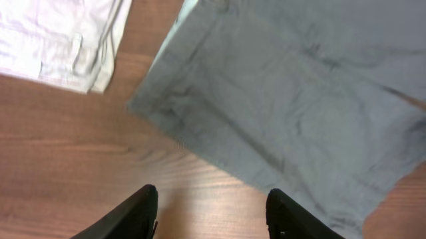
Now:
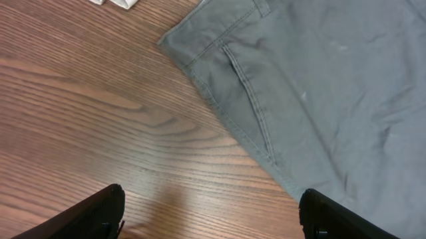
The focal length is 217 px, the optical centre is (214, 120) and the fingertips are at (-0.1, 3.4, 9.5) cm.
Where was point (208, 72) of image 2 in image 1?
[158, 118]
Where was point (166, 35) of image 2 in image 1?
[127, 103]
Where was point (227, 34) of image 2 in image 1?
[165, 91]
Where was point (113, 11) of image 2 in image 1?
[95, 95]
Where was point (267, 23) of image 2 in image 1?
[189, 77]
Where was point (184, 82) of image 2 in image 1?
[149, 127]
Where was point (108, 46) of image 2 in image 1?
[97, 117]
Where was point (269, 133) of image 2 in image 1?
[209, 147]
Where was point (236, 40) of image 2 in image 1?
[172, 93]
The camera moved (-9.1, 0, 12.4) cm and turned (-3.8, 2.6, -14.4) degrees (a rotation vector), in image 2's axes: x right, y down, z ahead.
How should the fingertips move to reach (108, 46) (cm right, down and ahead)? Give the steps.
In image 1: (97, 117)
Lens distortion: small
Without the rotation = (97, 117) rotated by (3.8, -2.6, 14.4) degrees = (90, 71)
Shift in y = 71 − 46 = 25 px
Pixels from centre = 71 − 120 = -49 px
Depth = (focal length × move down − pixels from centre × move ahead) / shift = (217 × 0 − (-49) × 12.4) / 25 = (0 − (-607.6)) / 25 = 607.6 / 25 = 24.3 cm
Right of the camera = (x − centre x) × depth / focal length = (108 − 214) × 24.3 / 217 = -11.9 cm
Down from the camera = (y − centre y) × depth / focal length = (46 − 120) × 24.3 / 217 = -8.3 cm
From the fingertips = (right, down, depth) − fingertips = (-11.9, -8.3, 24.3) − (-0.1, 3.4, 9.5) = (-11.8, -11.7, 14.8) cm
Between the fingers? no
